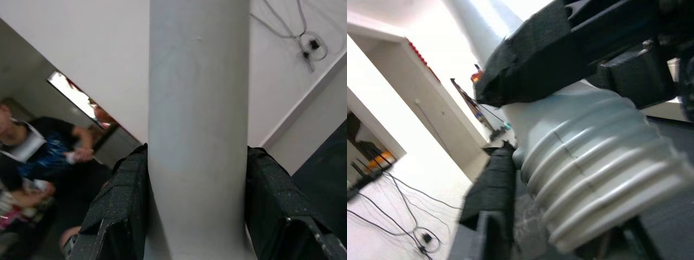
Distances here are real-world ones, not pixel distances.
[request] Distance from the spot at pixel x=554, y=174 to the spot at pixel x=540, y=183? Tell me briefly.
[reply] approx 0.7cm
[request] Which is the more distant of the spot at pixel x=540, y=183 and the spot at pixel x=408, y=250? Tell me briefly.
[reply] I think the spot at pixel x=408, y=250.
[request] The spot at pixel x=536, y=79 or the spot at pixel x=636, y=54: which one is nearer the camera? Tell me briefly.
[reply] The spot at pixel x=536, y=79, by the look of it.
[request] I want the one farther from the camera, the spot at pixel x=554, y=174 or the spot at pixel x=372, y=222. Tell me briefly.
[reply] It would be the spot at pixel x=372, y=222.
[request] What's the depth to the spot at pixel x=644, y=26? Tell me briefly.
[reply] I'd estimate 7.7cm.
